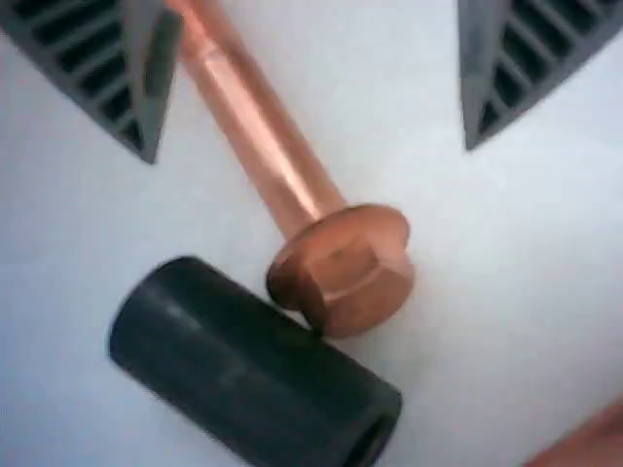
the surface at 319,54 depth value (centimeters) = 12.2
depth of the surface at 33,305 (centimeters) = 14.8
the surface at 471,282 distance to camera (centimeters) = 15.2
